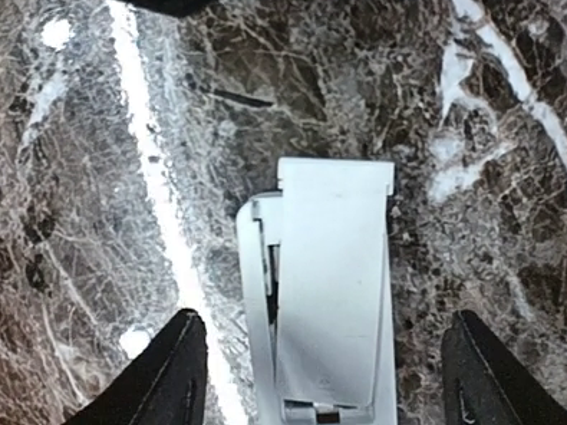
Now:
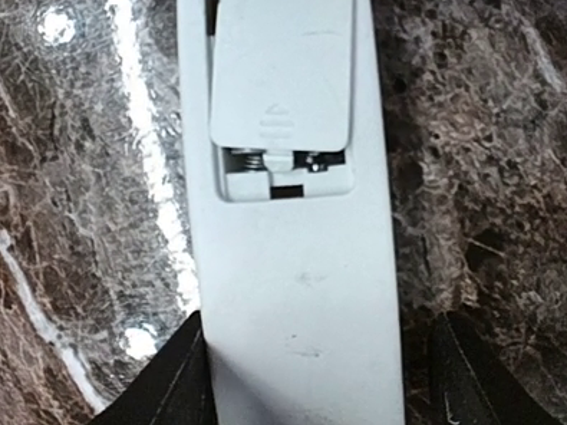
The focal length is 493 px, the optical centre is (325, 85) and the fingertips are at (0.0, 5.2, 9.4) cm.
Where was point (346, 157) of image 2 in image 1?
[371, 408]
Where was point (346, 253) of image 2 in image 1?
out of view
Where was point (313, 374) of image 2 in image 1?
out of view
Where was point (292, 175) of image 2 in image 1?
[331, 410]
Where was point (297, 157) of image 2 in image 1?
[337, 406]
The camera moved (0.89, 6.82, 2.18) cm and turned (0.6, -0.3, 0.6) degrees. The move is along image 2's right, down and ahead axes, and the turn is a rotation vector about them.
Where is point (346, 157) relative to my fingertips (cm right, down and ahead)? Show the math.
In image 1: (371, 408)
Lens distortion: too large to triangulate
Estimated depth ≈ 8.2 cm
Right of the camera = (x − centre x) × depth / focal length = (346 − 325) × 8.2 / 493 = 0.3 cm
Down from the camera = (y − centre y) × depth / focal length = (157 − 85) × 8.2 / 493 = 1.2 cm
Offset = (right, down, depth) − fingertips = (0.3, 1.2, 8.2) − (0.0, 5.2, 9.4) = (0.3, -4.0, -1.2) cm
Between the fingers? no
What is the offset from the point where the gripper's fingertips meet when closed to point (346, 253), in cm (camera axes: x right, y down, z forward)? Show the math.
In image 1: out of view, so can't triangulate
Estimated depth ≈ 8.0 cm
Right of the camera = (x − centre x) × depth / focal length = (346 − 325) × 8.0 / 493 = 0.3 cm
Down from the camera = (y − centre y) × depth / focal length = (253 − 85) × 8.0 / 493 = 2.7 cm
Offset = (right, down, depth) − fingertips = (0.3, 2.7, 8.0) − (0.0, 5.2, 9.4) = (0.3, -2.5, -1.4) cm
Between the fingers? no
